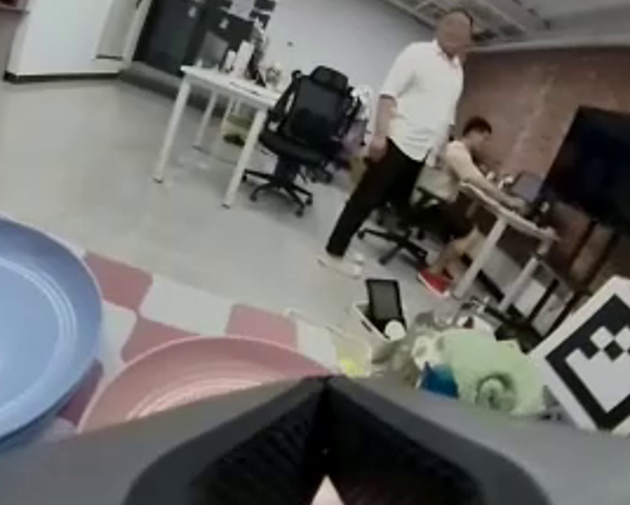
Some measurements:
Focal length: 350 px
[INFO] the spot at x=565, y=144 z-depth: 219cm
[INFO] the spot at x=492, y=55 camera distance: 424cm
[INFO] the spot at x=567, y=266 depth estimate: 206cm
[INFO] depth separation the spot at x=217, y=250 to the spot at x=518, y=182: 92cm
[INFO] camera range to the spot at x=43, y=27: 255cm
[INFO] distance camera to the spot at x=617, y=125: 178cm
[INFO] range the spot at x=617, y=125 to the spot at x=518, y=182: 102cm
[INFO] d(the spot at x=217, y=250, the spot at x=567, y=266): 219cm
